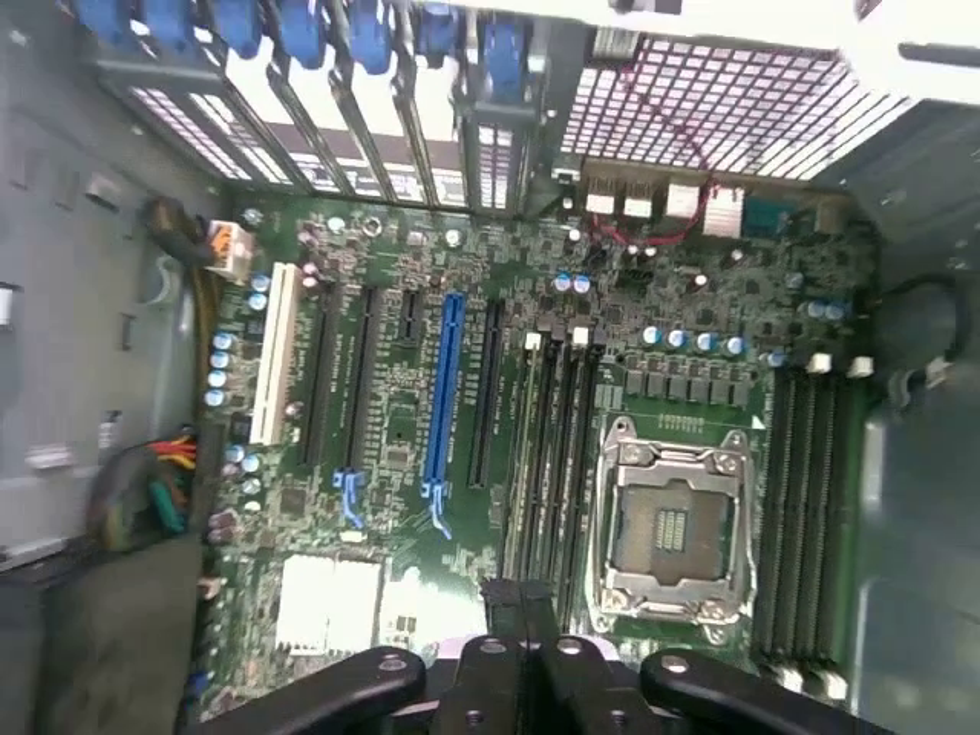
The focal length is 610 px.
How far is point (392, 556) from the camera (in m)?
0.288
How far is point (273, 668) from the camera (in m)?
0.286
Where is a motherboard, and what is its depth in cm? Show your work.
Pixel: (457, 398)
Edge pixels: (226, 456), (858, 458)
Span in the image = √((858 - 226)² + (458 - 456)²) = 632 px
Physical span ≈ 30.5 cm
Depth = focal length · physical span / span in the image = 610 · 30.5 / 632 = 29.4 cm
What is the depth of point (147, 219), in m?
0.235
